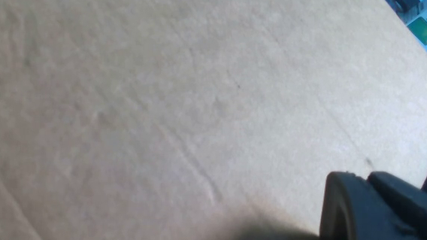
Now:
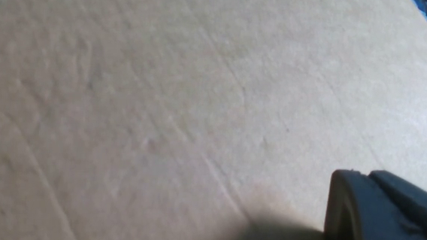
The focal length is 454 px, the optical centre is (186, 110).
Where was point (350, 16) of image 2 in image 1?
[322, 16]
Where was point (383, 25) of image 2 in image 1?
[354, 26]
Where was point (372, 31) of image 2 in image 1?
[344, 31]
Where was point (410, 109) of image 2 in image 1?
[382, 111]
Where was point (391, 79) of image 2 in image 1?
[363, 80]
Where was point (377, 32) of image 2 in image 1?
[348, 33]
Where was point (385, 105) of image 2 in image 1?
[357, 107]
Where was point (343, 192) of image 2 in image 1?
on the gripper
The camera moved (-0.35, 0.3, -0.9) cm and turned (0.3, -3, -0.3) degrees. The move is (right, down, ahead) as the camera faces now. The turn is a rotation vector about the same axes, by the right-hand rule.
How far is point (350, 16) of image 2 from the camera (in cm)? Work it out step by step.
In image 1: (322, 16)
Lens distortion: small
With the camera's turn undone = (322, 16) rotated by (-0.3, 3, 0.3) degrees = (349, 18)
Disparity in y = 18 - 16 = 2 px, too small to triangulate
Estimated depth: about 27.8 cm
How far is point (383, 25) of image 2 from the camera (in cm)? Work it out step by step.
In image 1: (354, 26)
Lens distortion: small
With the camera's turn undone = (354, 26) rotated by (-0.3, 3, 0.3) degrees = (382, 28)
Disparity in y = 28 - 25 = 3 px, too small to triangulate
Estimated depth: about 29.2 cm
